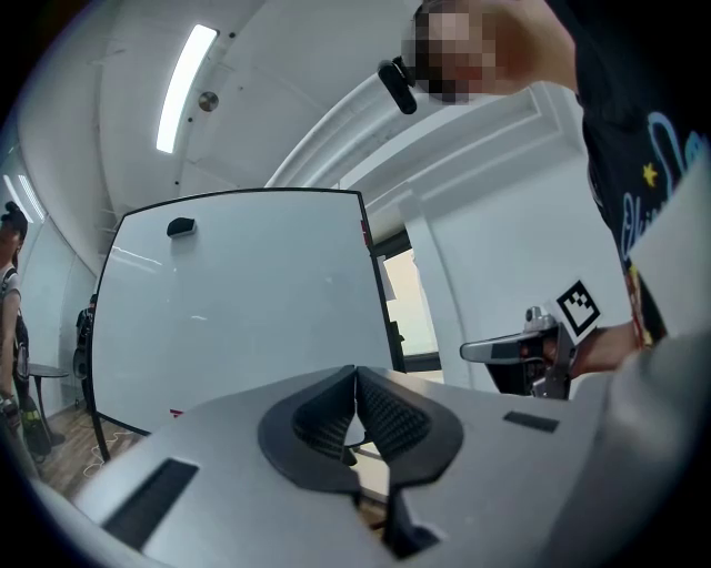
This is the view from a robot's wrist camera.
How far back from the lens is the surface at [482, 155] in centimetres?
~61 cm.
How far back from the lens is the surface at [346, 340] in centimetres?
~48 cm.
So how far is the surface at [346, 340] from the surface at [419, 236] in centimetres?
~60 cm.
